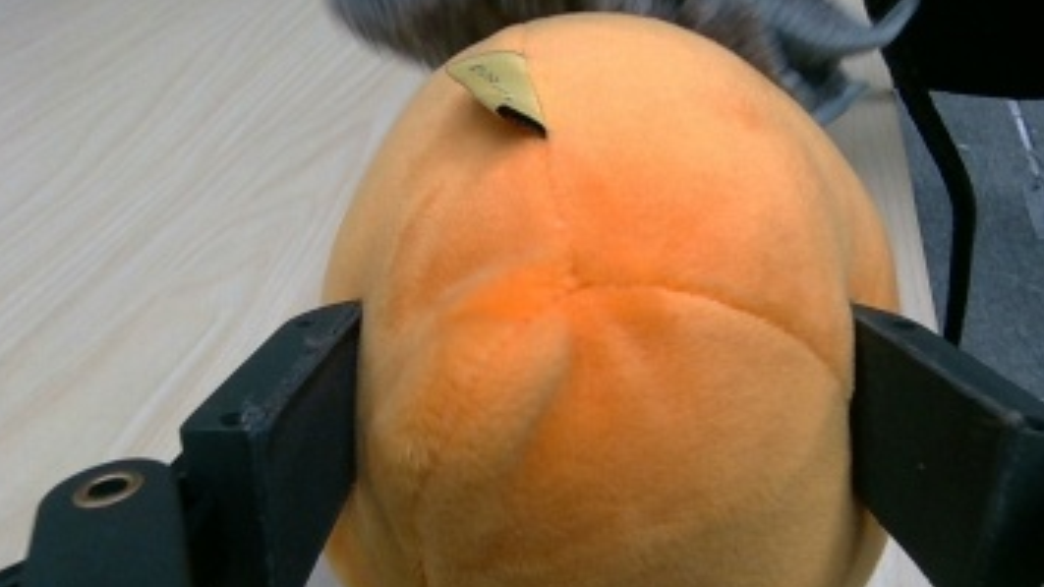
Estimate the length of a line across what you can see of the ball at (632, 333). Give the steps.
Physical span ≈ 6.1 cm
Edge pixels: (364, 333), (853, 333)
Span in the image = 853 - 364 = 489 px
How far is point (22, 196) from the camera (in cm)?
26.9
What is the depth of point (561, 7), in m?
0.144
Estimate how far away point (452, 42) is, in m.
0.147
